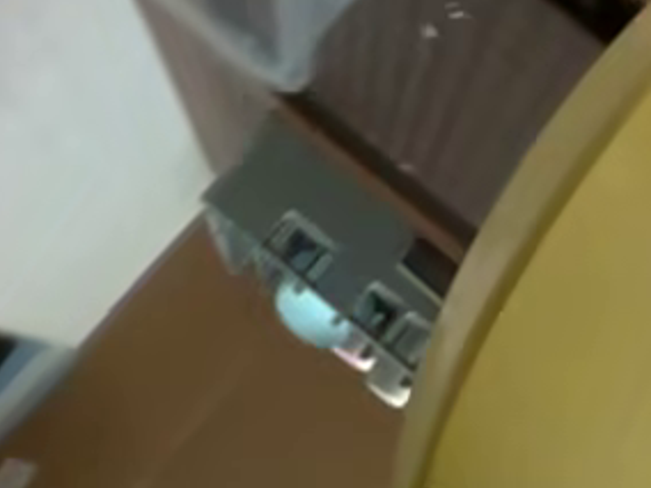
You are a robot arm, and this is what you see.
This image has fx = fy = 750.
Q1. Find the depth of pixel (441, 129).
(A) 0.443 m
(B) 0.237 m
A1. A

Q2. i need the depth for pixel (386, 106)
(A) 0.968 m
(B) 0.472 m
A2. B

Q3. In the actual world, pixel (248, 424) is how far from pixel (388, 79)?
(A) 0.883 m
(B) 1.897 m
(C) 0.411 m
(D) 4.076 m
A3. A

Q4. Could you estimate how far pixel (166, 335) is from the camera?
(A) 1.248 m
(B) 3.688 m
(C) 6.340 m
(D) 2.146 m
A4. A

Q5. What's the distance from my viewpoint to pixel (228, 30)?
(A) 0.433 m
(B) 0.234 m
A5. B

